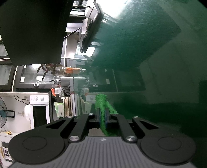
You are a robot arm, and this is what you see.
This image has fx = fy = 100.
The direct distance between the spot at (164,79) and the cloth at (102,103) works out to 0.095m.
The direct distance between the spot at (119,10) and the spot at (82,121) works out to 0.233m.
The direct distance between the spot at (76,107) and the spot at (49,15) works out to 0.520m.
The direct distance between the spot at (155,96) and the spot at (53,50) works out to 0.510m.
As for the cloth at (102,103) and the spot at (53,50), the farther away is the spot at (53,50).
The z-distance from the camera to the spot at (82,121) is 0.083m.
Between the spot at (119,10) and the spot at (76,107), the nearer to the camera turns out to be the spot at (119,10).
Of the spot at (49,15) and the spot at (164,79), the one nearer the lens is the spot at (164,79).
